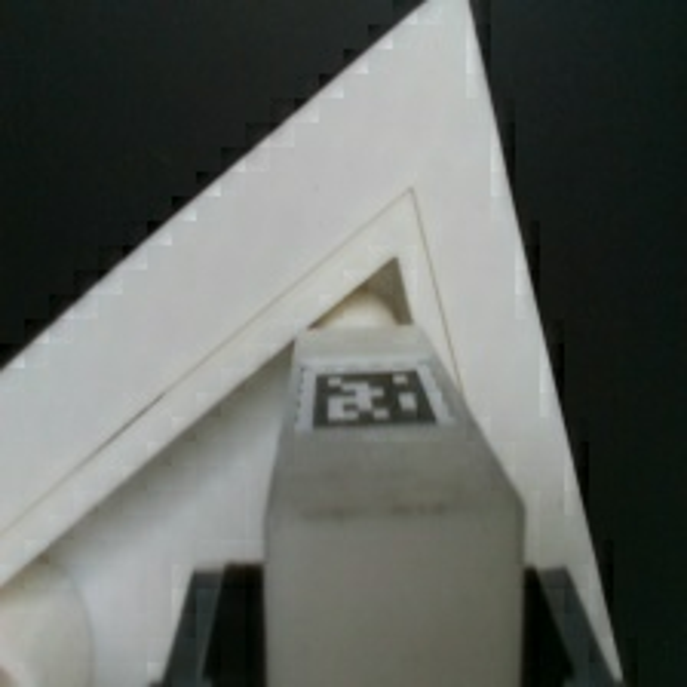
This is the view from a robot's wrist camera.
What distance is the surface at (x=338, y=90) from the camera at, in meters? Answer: roughly 0.112 m
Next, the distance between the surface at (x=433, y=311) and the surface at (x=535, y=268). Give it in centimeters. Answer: roughly 4.6 cm
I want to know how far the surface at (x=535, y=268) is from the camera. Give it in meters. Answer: roughly 0.145 m
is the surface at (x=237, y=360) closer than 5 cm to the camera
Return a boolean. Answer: false
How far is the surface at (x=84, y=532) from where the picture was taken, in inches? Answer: roughly 6.1 in
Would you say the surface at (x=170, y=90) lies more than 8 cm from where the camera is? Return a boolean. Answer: true
